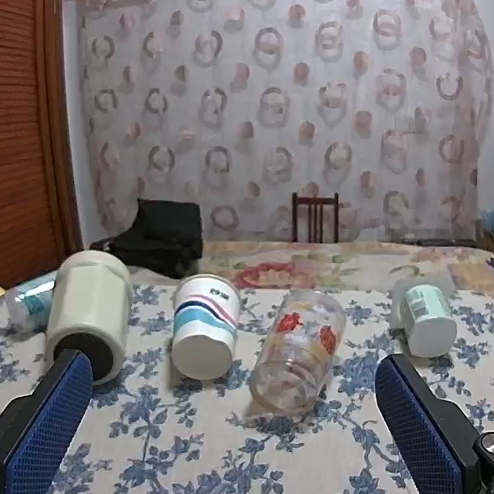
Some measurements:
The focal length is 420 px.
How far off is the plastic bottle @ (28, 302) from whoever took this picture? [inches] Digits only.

16.4

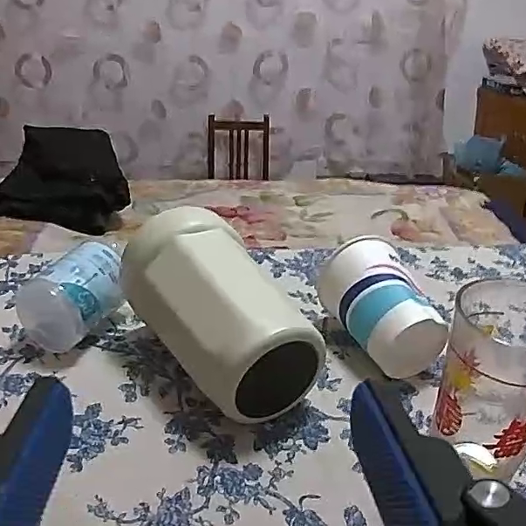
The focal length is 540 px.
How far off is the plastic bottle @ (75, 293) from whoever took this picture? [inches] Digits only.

13.4

